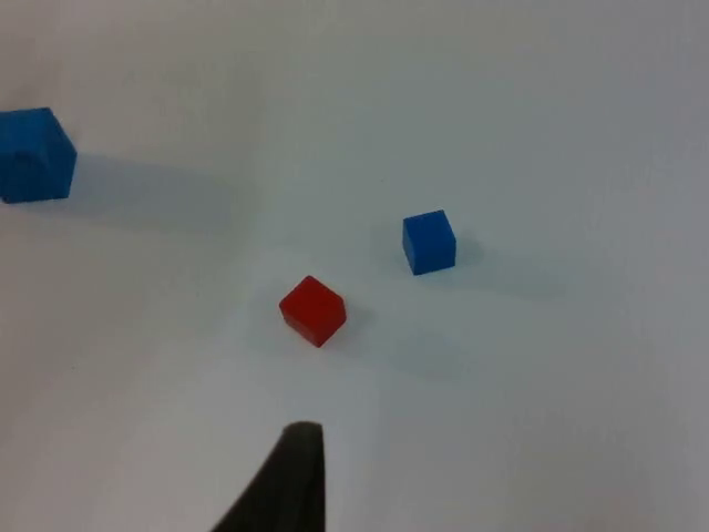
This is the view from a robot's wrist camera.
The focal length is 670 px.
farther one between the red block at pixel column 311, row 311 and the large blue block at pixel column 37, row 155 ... the large blue block
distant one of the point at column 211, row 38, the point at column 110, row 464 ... the point at column 211, row 38
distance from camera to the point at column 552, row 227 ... 47.4 cm
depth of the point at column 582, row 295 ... 44.3 cm
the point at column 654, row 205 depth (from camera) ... 47.8 cm
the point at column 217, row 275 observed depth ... 47.3 cm
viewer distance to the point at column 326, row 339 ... 43.6 cm
